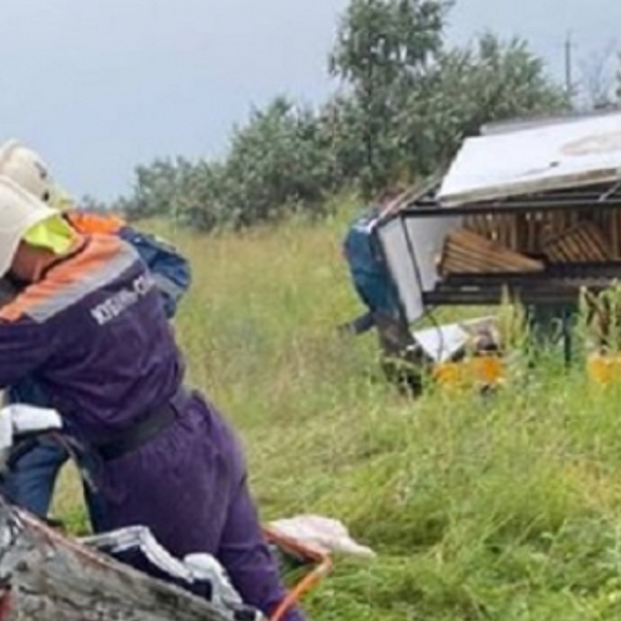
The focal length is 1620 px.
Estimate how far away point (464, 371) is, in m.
8.38
